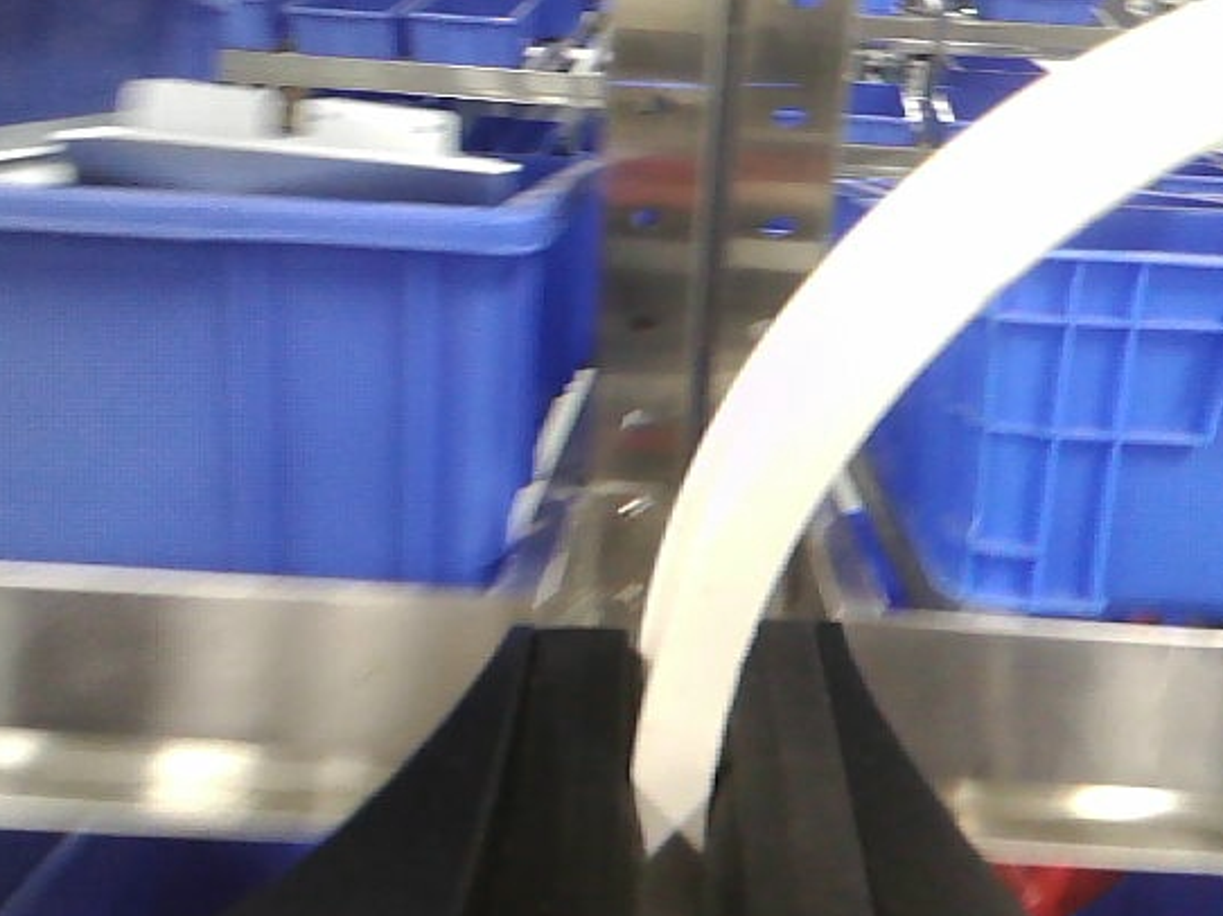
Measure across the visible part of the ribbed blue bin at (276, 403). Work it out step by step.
Actual size ≈ 15.1 cm
Edges: (276, 199), (276, 571)
Size in the image = 571 - 199 = 372 px
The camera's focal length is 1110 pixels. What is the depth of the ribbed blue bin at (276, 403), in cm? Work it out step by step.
Depth = focal length · actual size / size in the image = 1110 · 15.1 / 372 = 45.1 cm
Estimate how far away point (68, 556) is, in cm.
45.5
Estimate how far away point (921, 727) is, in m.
0.460
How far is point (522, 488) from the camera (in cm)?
50.2
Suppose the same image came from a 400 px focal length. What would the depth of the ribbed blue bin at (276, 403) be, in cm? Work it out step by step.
Depth = focal length · actual size / size in the image = 400 · 15.1 / 372 = 16.2 cm
